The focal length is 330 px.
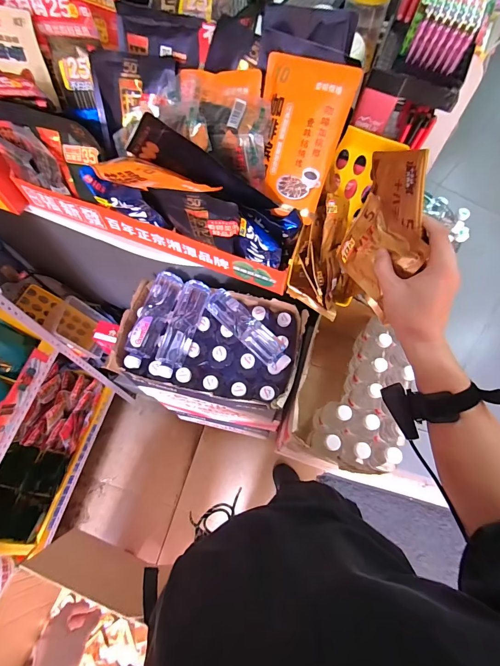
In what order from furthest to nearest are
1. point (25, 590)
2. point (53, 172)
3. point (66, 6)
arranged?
1. point (25, 590)
2. point (53, 172)
3. point (66, 6)

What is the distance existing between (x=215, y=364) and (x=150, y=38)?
2.006ft

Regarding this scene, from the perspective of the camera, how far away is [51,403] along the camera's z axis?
1.17m

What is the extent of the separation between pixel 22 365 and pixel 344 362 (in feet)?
3.07

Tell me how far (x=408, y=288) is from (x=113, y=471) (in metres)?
1.44

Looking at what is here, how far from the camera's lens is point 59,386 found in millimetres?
1194

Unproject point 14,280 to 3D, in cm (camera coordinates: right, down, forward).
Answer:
(-84.3, -18.6, 118.1)

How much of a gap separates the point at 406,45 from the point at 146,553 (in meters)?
1.62

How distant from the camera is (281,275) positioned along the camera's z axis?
650 millimetres

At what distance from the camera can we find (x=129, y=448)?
4.802 feet

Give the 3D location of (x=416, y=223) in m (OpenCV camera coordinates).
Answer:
(0.200, -0.131, 0.396)

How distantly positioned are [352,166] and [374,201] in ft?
0.77

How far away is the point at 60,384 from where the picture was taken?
1200 mm

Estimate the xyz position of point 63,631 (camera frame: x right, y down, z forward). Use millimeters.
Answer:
(-297, 475, 525)

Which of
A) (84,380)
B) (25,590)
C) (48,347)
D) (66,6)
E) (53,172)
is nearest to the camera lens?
(66,6)

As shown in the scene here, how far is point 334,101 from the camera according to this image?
45.6cm

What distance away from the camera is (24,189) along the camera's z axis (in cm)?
74.0

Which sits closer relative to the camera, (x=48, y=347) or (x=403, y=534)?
(x=48, y=347)

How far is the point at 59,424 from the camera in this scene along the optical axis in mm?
1167

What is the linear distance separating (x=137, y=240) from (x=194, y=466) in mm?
1038

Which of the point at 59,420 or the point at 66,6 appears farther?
the point at 59,420

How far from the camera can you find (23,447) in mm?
1118

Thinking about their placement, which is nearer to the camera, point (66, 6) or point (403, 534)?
point (66, 6)
